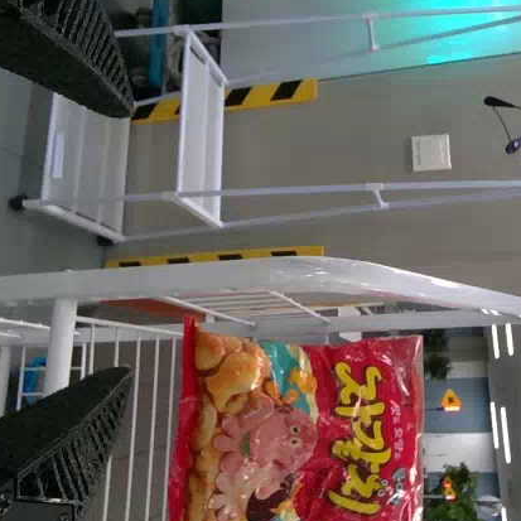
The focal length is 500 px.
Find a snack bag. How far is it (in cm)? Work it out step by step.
Location: (295, 432)
Endpoints: (178, 433), (419, 438)
Size in the image = sqrt((419 - 178)^2 + (438 - 433)^2) = 241 px
Actual size: about 20.3 cm
Depth = focal length * actual size / size in the image = 500 * 20.3 / 241 = 42.1 cm
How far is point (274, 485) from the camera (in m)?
0.381
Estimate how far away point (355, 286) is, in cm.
26.2
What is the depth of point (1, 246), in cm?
133.7
